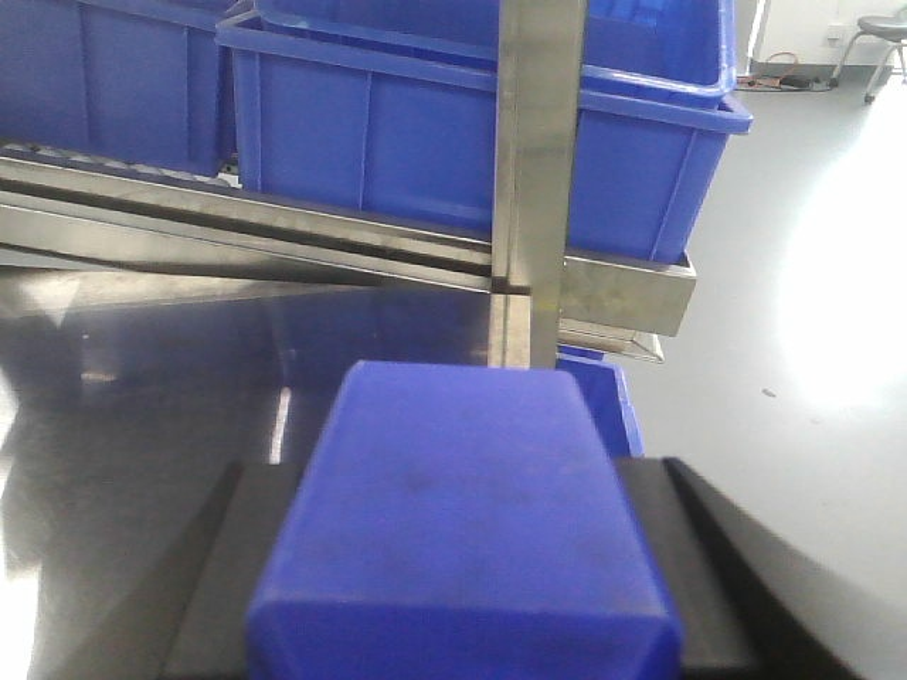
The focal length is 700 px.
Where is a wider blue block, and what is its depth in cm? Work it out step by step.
Location: (461, 541)
Edge pixels: (286, 521), (634, 521)
Size in the image = 634 - 286 = 348 px
Physical size ≈ 3.9 cm
Distance = focal length · physical size / size in the image = 700 · 3.9 / 348 = 7.8 cm
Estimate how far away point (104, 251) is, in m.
0.65
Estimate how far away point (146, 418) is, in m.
0.46
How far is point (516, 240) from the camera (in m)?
0.60
